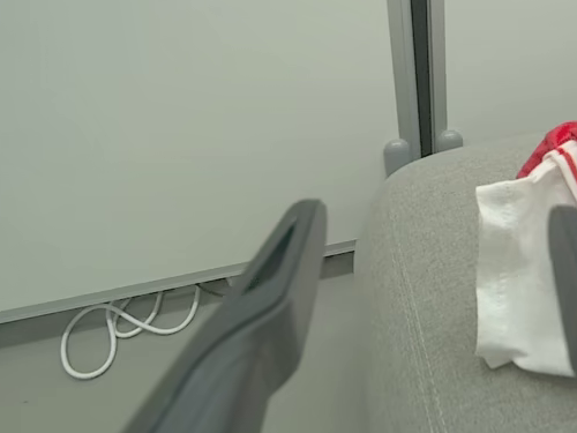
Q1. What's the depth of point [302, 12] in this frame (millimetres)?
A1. 705 millimetres.

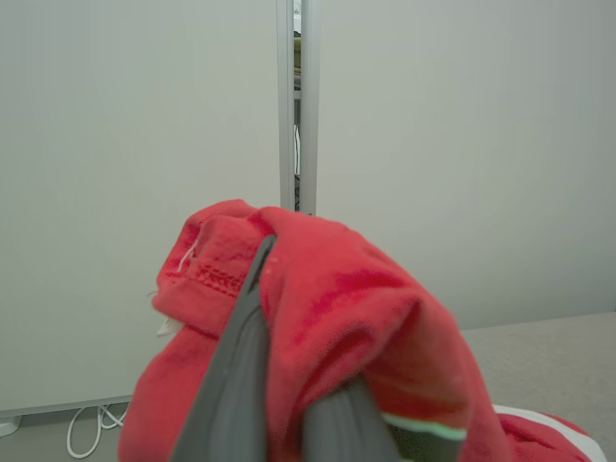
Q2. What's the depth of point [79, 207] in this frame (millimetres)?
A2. 556 millimetres.

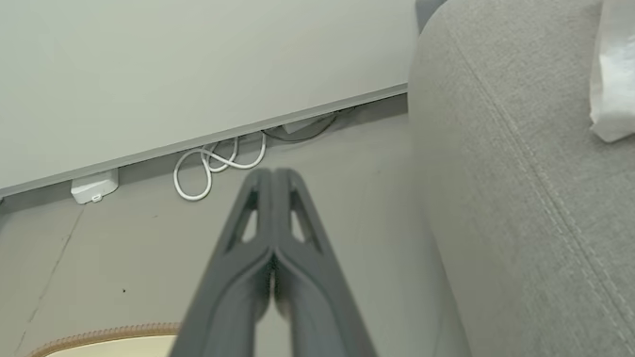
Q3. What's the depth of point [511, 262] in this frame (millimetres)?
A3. 280 millimetres.

